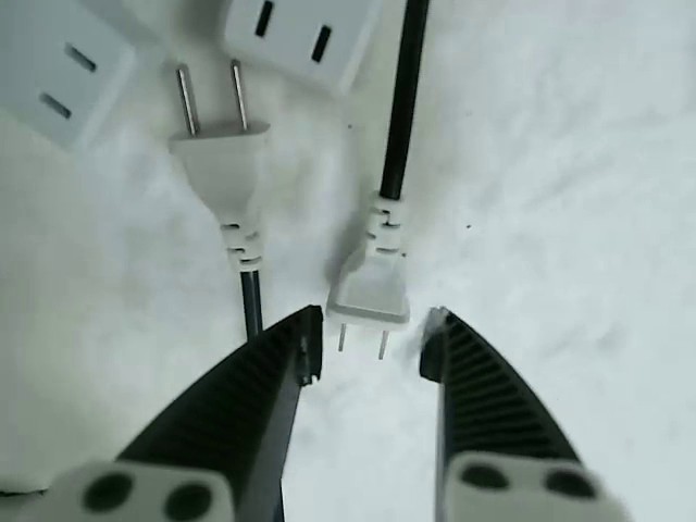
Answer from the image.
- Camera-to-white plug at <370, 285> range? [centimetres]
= 14.3
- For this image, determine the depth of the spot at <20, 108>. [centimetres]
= 10.4
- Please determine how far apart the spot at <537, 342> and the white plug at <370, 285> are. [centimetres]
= 6.0
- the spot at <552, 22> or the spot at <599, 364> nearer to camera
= spot at <552, 22>
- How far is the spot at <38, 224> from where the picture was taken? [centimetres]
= 14.2
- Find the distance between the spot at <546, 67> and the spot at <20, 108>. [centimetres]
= 12.1
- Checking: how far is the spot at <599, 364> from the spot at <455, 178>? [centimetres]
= 8.2
